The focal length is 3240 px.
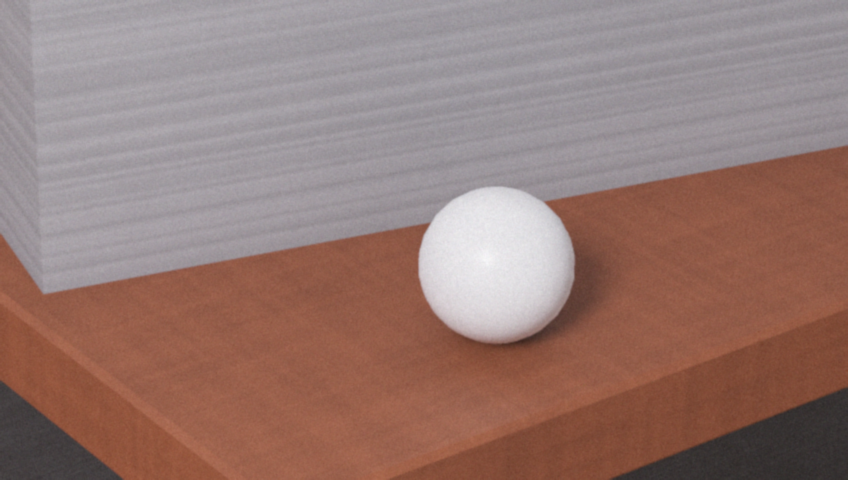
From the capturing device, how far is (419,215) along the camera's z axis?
95.6 centimetres

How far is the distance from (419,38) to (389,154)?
3.6cm

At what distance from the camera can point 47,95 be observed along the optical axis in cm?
88.9

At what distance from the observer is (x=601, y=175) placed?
97.7 cm

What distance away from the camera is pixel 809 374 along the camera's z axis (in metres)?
0.919

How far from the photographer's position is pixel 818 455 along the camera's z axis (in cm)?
217.8

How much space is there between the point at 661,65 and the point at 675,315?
94 millimetres

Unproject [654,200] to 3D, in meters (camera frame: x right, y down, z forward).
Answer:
(0.069, -0.012, 0.974)

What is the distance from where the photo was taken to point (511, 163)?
962mm

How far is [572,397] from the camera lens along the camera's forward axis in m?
0.867

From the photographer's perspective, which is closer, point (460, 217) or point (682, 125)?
point (460, 217)

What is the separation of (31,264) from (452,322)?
128 mm

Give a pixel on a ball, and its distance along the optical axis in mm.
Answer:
(496,265), 867 mm

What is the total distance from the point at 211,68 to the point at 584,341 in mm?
129

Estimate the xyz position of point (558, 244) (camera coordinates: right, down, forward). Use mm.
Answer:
(36, 1, 876)

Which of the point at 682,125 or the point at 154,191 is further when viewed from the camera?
the point at 682,125

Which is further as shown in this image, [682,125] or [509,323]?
[682,125]

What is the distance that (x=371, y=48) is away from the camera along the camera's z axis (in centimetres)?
92.5
